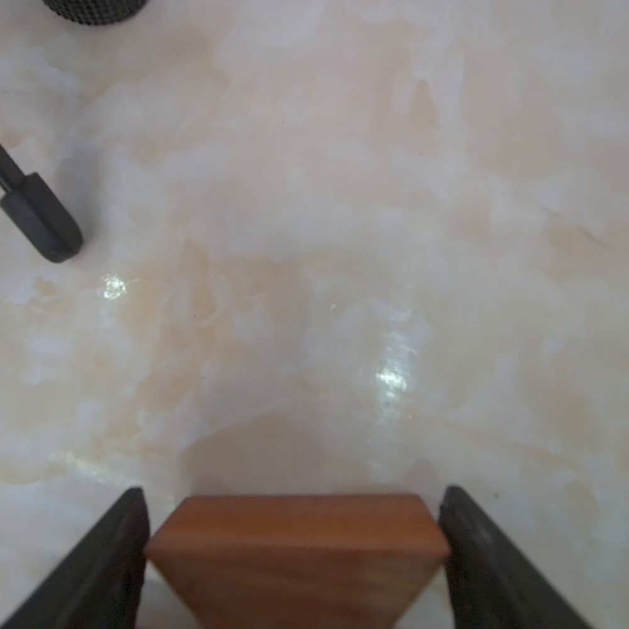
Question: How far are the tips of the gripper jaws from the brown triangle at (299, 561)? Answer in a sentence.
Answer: Distance from the claw tips to the brown triangle at (299, 561) is estimated at 1.4 cm.

